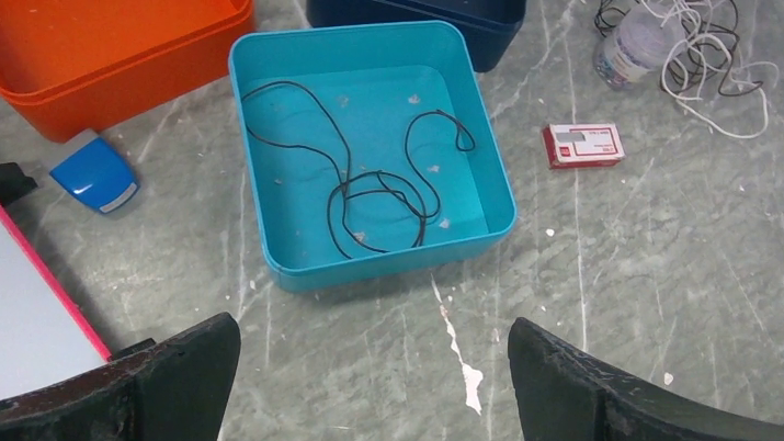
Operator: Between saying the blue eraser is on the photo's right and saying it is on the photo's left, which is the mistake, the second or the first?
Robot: the first
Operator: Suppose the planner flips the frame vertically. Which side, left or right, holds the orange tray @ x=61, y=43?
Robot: left
